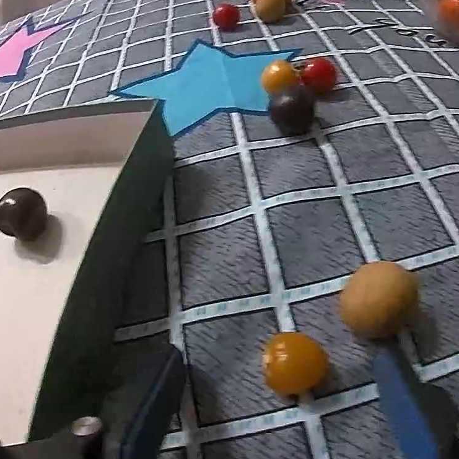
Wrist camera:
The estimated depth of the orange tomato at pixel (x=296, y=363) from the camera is 11.1 cm.
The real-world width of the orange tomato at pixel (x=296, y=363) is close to 2.1 cm.
